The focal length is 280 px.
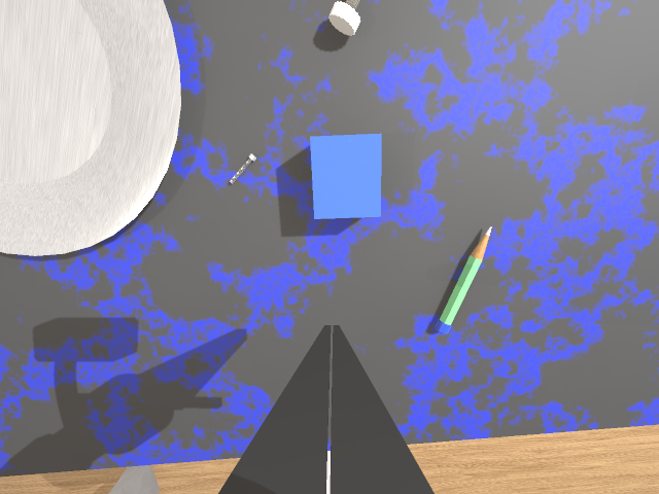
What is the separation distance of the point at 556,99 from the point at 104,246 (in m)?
0.36

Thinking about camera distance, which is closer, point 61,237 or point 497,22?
point 497,22

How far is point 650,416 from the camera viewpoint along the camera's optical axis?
26.7 cm

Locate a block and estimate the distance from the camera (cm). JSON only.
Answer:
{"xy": [346, 176], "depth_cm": 18.3}

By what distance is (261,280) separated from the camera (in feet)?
0.79

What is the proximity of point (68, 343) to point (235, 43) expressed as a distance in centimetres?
29.3

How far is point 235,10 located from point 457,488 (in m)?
2.09

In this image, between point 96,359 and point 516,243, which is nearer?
point 516,243

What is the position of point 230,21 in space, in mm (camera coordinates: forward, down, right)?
(192, -153, -67)

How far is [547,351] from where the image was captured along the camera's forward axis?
0.826 feet

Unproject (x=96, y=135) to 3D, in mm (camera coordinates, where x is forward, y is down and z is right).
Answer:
(208, -82, -171)

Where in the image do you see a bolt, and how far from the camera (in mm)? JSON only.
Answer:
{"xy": [243, 168], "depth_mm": 213}

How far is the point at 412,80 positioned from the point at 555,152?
0.12m

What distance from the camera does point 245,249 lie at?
23.3cm

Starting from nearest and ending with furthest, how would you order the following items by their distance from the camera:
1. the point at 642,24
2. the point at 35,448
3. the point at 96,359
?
the point at 642,24, the point at 96,359, the point at 35,448

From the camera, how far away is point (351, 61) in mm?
197

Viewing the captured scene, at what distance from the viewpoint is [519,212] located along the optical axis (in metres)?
0.22

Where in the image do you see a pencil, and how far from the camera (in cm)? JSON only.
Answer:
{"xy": [462, 285], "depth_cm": 22.7}

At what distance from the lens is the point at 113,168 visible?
208 millimetres

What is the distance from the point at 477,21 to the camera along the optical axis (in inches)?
7.46
